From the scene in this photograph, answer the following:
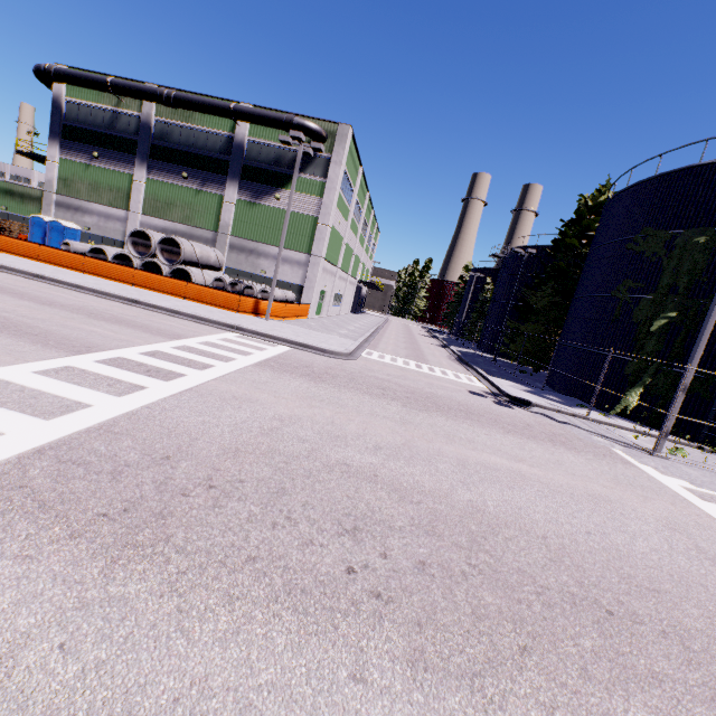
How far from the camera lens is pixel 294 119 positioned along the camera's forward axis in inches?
1030

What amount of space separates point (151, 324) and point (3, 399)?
332 inches

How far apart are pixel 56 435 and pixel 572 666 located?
22.0 ft

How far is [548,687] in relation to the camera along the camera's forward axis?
10.2ft

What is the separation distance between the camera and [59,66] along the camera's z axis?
2911 cm

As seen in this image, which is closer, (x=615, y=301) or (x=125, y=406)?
(x=125, y=406)

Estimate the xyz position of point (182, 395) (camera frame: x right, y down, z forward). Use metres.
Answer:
(-3.69, 0.79, 7.55)

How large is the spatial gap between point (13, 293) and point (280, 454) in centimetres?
1387

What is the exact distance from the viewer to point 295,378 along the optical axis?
36.1 feet

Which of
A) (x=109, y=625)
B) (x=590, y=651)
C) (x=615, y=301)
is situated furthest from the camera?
(x=615, y=301)

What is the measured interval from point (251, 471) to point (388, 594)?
2622mm

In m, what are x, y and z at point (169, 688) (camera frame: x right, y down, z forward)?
(-1.29, 2.26, 2.45)

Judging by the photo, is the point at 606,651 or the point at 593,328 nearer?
the point at 606,651

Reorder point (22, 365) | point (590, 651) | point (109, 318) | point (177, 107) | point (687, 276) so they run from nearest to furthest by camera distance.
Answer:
point (590, 651)
point (22, 365)
point (109, 318)
point (687, 276)
point (177, 107)

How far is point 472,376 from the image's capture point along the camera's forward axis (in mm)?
20766

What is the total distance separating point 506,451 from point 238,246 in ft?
89.7

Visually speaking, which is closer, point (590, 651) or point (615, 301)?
point (590, 651)

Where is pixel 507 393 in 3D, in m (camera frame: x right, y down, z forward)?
(6.77, 1.60, 16.22)

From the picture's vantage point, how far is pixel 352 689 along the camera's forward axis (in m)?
2.72

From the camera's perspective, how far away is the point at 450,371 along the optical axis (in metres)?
20.4

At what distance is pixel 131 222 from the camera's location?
99.2 ft

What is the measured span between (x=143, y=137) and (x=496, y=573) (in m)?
37.4

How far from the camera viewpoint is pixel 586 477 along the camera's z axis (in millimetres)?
8641
